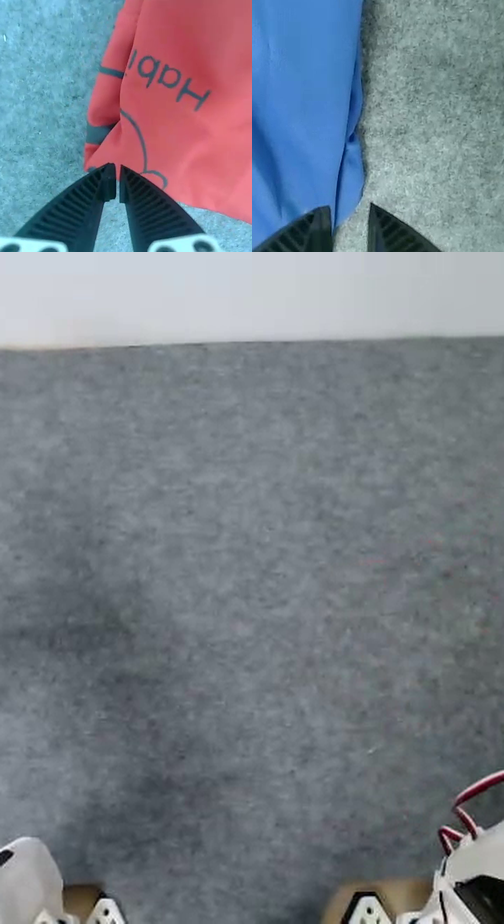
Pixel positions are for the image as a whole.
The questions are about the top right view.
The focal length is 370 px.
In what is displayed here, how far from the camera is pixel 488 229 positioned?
242 mm

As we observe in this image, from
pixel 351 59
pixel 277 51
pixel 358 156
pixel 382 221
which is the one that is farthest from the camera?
pixel 358 156

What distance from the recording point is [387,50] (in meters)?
0.225

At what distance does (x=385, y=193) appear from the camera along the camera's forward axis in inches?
9.25

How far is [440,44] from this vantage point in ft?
0.744

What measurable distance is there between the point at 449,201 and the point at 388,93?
0.260 ft

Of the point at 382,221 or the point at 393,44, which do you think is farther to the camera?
the point at 393,44

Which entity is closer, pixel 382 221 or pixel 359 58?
pixel 382 221

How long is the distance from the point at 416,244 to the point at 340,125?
0.107m

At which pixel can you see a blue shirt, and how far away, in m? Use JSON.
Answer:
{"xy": [263, 79], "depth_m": 0.170}

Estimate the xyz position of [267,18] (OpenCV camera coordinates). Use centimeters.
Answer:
(-4.8, -4.6, 16.2)

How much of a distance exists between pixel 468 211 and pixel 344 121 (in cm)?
10.4

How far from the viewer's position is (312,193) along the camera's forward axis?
0.674ft

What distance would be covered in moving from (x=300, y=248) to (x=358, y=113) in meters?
0.120

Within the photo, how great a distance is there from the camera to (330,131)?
19.3cm

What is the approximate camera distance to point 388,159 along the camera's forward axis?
0.764 feet

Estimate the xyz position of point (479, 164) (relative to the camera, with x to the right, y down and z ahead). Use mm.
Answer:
(63, 24, 237)

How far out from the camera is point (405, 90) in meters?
0.229
